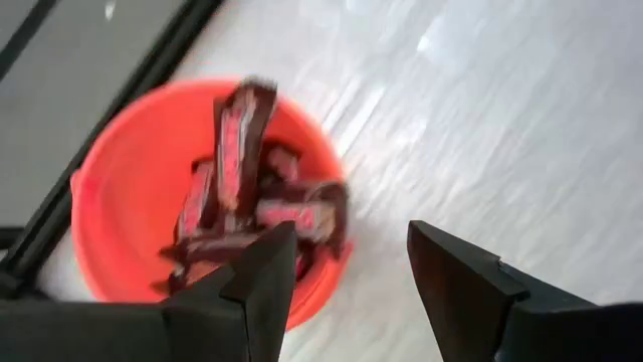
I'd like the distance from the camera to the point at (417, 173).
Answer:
Somewhere near 28.4 cm.
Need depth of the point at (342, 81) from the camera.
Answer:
That's 29.4 cm.
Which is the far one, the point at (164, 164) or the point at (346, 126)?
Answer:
It's the point at (346, 126).
